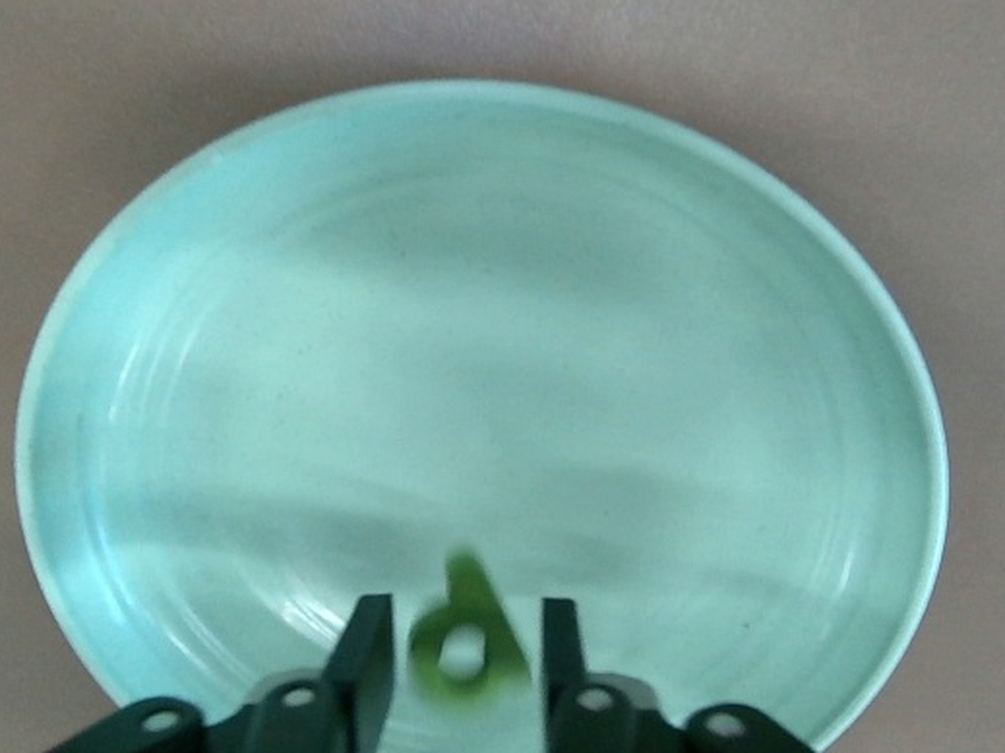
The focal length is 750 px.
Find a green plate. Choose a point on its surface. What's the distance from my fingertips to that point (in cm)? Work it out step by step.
Where the fingertips would meet: at (470, 643), depth ≈ 16.4 cm
Green plate: at (517, 324), depth ≈ 16.5 cm
Ahead = object depth - fingertip depth = 16.5 - 16.4 = 0.1 cm
Right of the fingertips ≈ 1.0 cm
Down from the fingertips ≈ -7.0 cm
Straight-line distance = √(ahead² + right² + down²) = √(0.1² + 1.0² + (-7.0)²) = 7.1 cm
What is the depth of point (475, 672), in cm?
17.4
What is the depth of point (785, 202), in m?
0.139
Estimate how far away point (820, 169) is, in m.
0.153
